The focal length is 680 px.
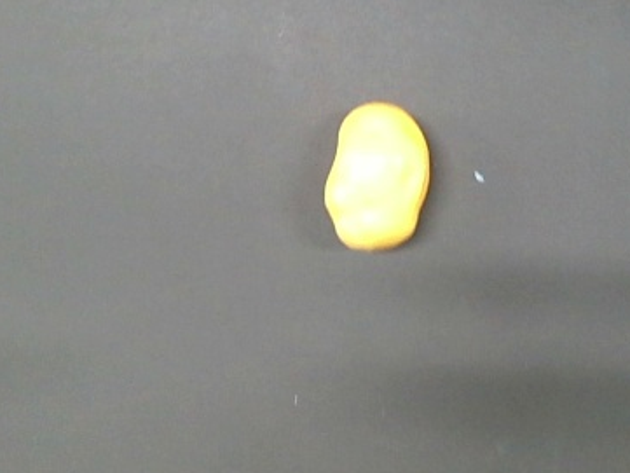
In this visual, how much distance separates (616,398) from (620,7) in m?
0.273

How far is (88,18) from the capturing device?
489mm

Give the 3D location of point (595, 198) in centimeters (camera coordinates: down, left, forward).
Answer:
(-2.7, -19.4, 45.2)

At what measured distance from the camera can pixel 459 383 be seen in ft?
1.614

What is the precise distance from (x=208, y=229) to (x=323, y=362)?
130mm

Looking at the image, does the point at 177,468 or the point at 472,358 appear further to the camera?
the point at 177,468

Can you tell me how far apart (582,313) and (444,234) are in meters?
0.115

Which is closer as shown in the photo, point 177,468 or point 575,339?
point 575,339

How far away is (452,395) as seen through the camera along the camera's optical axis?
1.623 feet

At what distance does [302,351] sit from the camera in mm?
508

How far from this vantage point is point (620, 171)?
1.465ft

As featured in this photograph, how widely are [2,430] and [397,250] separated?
353mm

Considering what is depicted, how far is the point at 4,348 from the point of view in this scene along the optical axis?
547 mm

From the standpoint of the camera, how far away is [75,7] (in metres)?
0.489

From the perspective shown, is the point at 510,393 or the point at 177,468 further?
the point at 177,468

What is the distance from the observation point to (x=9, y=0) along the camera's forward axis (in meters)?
0.496

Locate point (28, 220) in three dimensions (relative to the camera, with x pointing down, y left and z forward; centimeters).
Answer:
(-1.1, 21.1, 52.3)

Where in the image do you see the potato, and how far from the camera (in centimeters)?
(377,175), 42.7 centimeters
